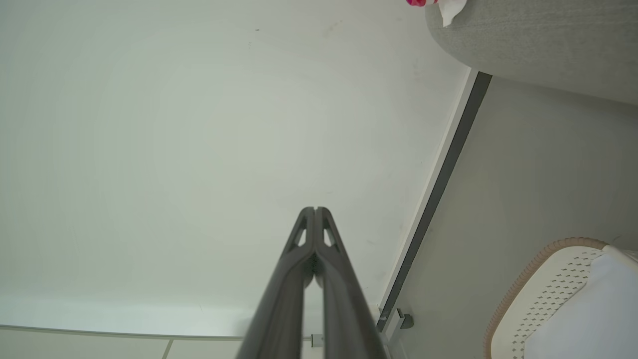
How far does the camera sit from the seat near (537,40)? Answer: 19.4 centimetres
Measure how far pixel (395,242) and the seat near (537,40) are from each other. Answer: 78.3 centimetres
Which of pixel (395,242) and pixel (257,203) is at the greater distance from the camera? Answer: Pixel (395,242)
